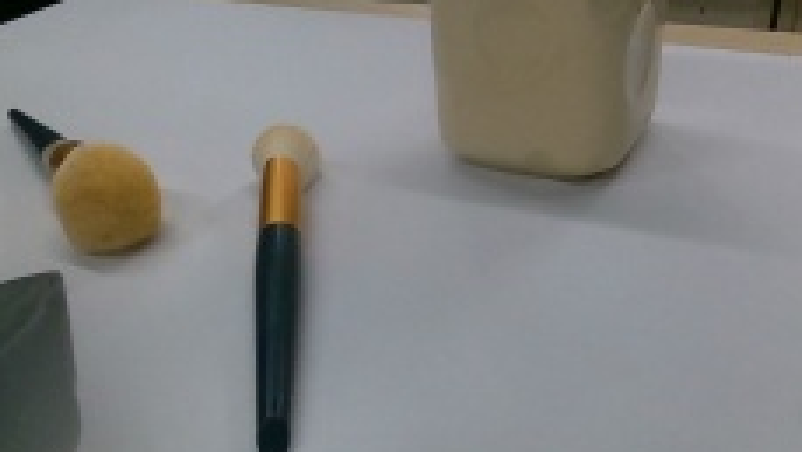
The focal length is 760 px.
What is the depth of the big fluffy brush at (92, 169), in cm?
29.0
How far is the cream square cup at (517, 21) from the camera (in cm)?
29.6
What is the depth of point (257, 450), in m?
0.209
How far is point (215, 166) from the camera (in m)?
0.362
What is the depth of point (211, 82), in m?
0.459
